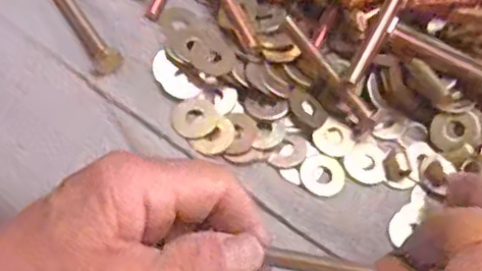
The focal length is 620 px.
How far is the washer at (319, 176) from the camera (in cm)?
28.6
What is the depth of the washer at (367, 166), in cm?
29.2
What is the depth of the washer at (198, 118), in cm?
29.0
